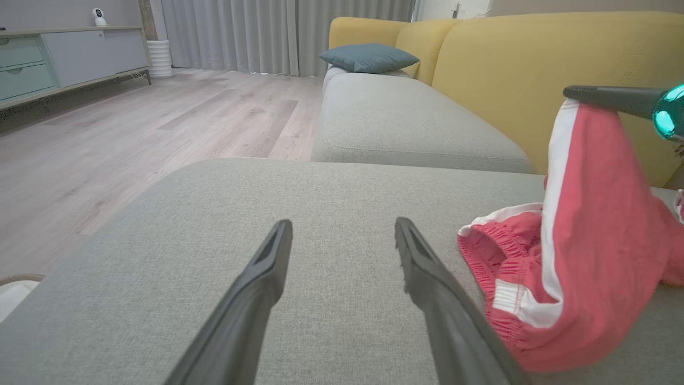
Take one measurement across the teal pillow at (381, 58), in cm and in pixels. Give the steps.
Actual size ≈ 61.9 cm
Edge pixels: (321, 58), (417, 58)
Apparent size = 417 − 321 = 96 px
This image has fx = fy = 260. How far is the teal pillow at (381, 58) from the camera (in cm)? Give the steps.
Distance = focal length × actual size ÷ apparent size = 260 × 61.9 ÷ 96 = 167.6 cm
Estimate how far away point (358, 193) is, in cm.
35.3
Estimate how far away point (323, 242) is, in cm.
26.8
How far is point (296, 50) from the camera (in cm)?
326.5
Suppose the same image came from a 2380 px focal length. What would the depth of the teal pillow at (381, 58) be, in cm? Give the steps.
Distance = focal length × actual size ÷ apparent size = 2380 × 61.9 ÷ 96 = 1534.6 cm
